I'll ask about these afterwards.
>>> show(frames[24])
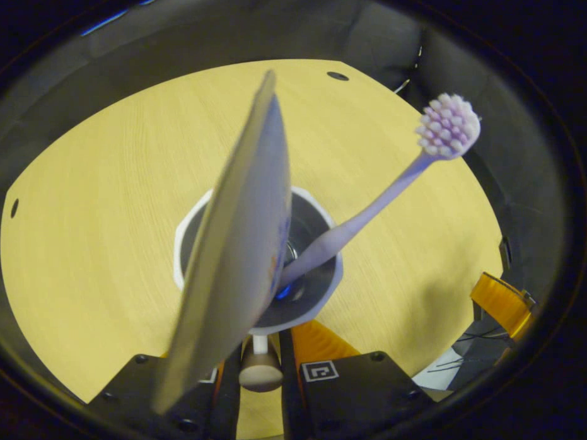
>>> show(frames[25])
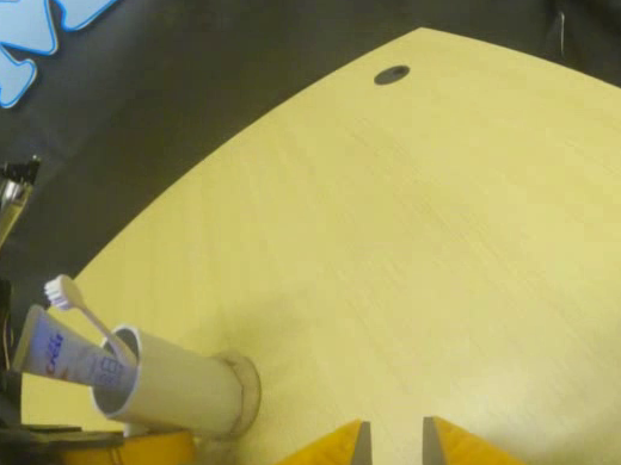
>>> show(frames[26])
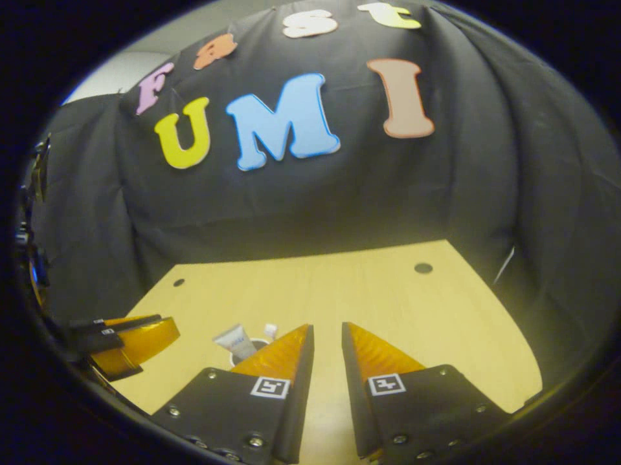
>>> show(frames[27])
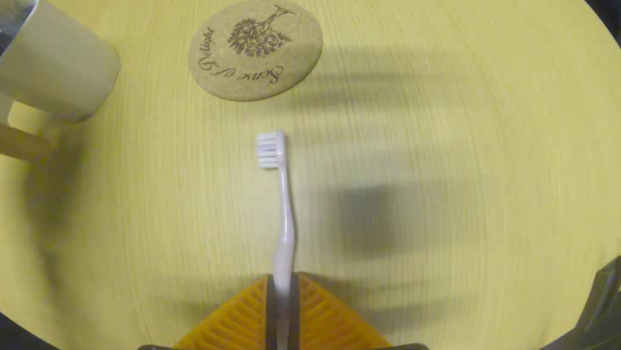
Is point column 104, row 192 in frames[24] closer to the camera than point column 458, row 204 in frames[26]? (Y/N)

Y

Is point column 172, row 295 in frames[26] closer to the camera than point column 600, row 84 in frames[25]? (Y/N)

N

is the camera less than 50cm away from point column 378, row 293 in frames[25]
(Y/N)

Y

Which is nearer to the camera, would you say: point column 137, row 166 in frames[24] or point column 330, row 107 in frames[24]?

point column 137, row 166 in frames[24]

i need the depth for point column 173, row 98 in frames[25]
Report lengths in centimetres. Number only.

60.6

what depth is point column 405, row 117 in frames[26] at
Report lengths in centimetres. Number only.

46.4

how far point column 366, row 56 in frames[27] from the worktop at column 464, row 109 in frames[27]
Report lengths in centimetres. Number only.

7.9

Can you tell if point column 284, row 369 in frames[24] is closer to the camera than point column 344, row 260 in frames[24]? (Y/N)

Y

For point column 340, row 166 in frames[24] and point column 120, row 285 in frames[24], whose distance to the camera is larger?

point column 340, row 166 in frames[24]

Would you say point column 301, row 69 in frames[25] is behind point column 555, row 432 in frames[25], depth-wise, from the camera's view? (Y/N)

Y

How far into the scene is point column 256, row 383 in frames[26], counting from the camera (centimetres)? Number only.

6.4

